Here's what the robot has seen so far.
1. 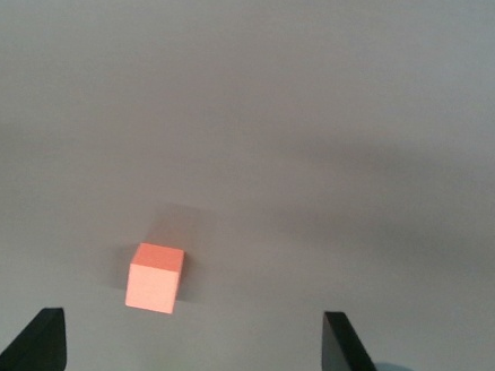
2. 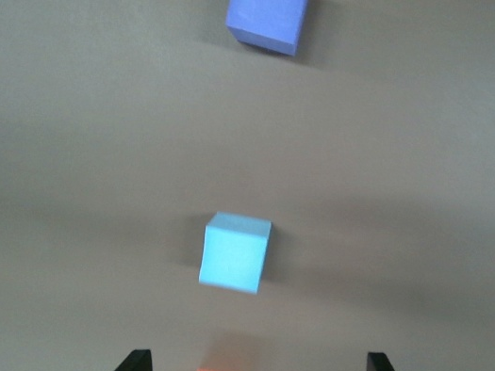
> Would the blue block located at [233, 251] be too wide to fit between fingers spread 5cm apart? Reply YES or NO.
YES
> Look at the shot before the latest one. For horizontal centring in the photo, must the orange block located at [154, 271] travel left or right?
right
